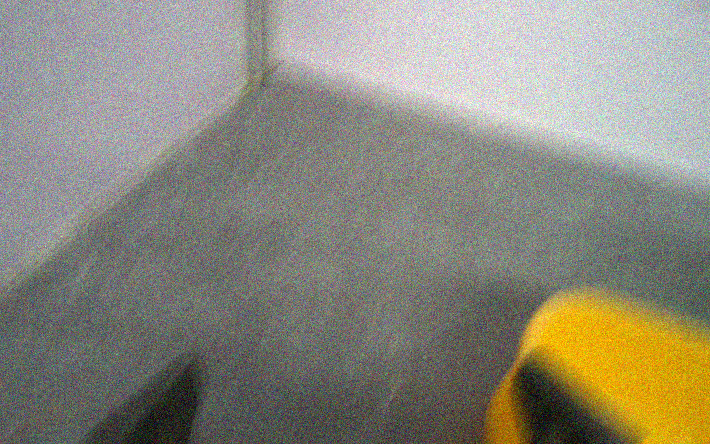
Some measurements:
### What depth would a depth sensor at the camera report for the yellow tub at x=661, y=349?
16.5 centimeters

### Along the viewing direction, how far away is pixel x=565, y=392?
8.1 centimeters

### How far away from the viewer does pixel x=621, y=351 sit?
17.1 centimeters

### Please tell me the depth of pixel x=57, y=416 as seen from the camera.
15.3 centimeters

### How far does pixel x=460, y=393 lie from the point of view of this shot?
18.9 centimeters

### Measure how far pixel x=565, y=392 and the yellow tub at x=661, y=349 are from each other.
13.2 centimeters

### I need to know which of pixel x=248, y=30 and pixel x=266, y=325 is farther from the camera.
Pixel x=248, y=30

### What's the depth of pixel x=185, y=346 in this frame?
18.1 centimeters

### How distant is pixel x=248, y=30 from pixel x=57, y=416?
41.0 centimeters

